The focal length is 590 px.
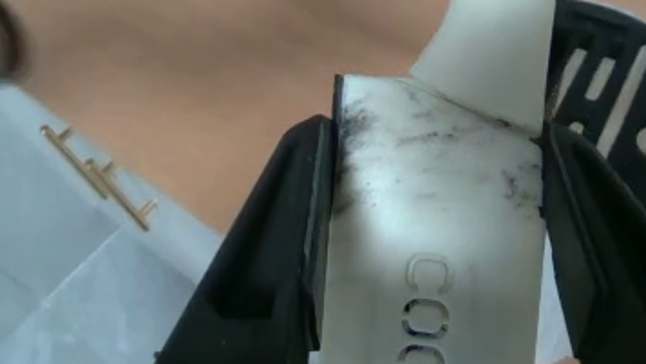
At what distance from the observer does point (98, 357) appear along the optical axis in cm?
142.4

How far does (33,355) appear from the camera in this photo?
4.799 feet

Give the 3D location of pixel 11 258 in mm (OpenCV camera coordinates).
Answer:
(-621, 151, 1276)

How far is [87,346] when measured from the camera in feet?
4.74

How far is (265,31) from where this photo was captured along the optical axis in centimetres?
66.6

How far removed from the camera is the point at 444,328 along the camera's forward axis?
12.1 cm

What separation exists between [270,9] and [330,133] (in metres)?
0.59

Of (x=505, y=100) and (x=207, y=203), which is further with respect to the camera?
(x=207, y=203)

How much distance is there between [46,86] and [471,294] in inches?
25.42

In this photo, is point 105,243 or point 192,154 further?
point 105,243

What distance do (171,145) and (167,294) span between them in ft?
3.15

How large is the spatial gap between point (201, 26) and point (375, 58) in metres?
0.21

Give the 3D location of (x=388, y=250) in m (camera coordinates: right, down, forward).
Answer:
(0.014, 0.014, 0.123)

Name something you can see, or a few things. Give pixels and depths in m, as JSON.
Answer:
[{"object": "holder", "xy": [639, 84], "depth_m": 0.286}, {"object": "blade", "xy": [431, 281], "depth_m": 0.122}]

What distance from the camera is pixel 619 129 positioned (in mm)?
273

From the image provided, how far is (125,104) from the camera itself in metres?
0.63

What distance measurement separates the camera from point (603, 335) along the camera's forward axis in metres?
0.09
